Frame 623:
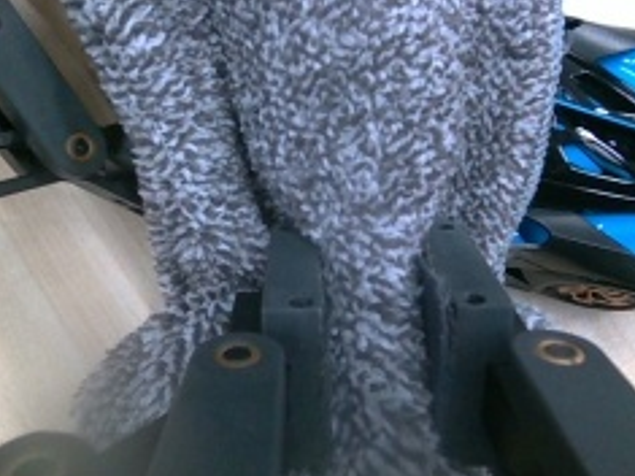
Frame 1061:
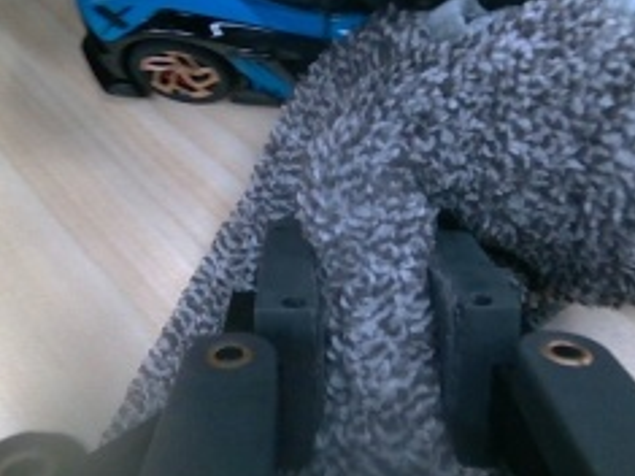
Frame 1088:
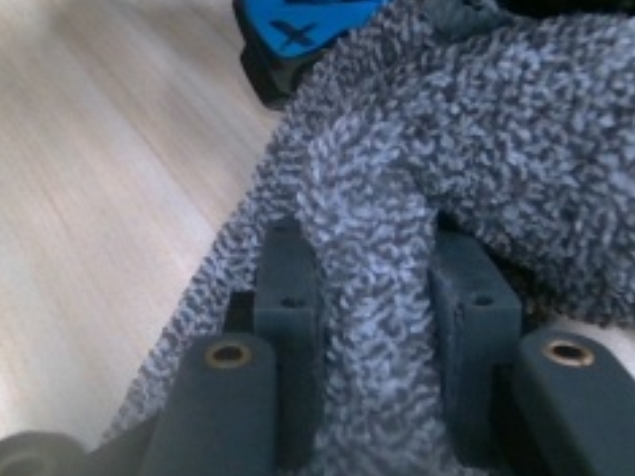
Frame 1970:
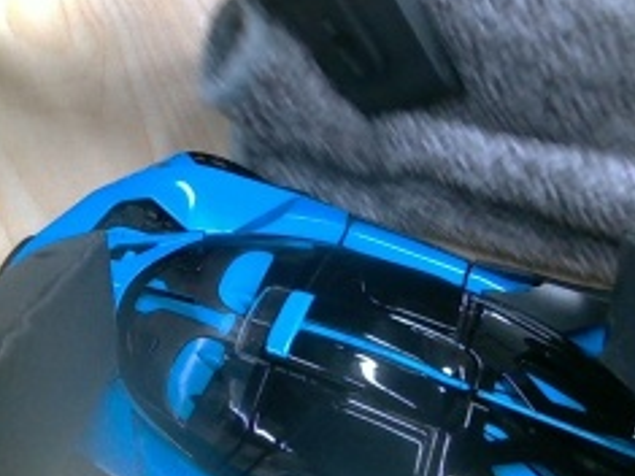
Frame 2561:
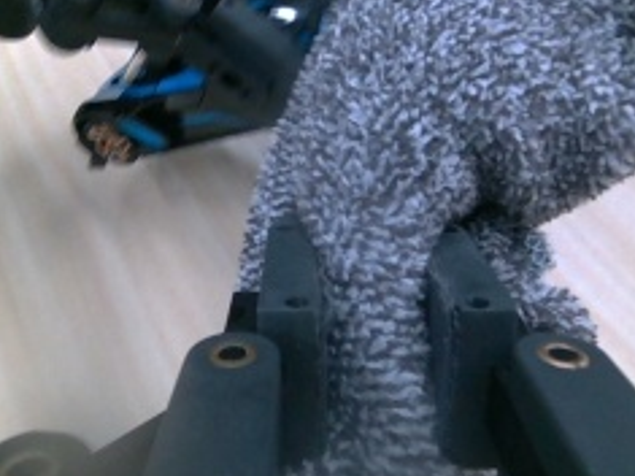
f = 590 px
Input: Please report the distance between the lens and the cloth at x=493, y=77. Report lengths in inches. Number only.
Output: 3.5
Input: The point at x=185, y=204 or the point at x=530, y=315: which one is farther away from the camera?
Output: point at x=185, y=204
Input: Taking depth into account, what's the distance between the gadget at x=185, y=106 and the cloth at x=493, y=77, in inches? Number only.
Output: 5.4
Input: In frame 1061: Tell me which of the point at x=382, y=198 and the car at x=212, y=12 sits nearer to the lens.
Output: point at x=382, y=198
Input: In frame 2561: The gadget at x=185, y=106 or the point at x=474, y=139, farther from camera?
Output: gadget at x=185, y=106
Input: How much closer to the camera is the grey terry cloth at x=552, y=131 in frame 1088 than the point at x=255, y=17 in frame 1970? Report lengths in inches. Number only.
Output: 1.9
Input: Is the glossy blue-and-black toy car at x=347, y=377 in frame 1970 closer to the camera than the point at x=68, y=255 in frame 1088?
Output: yes
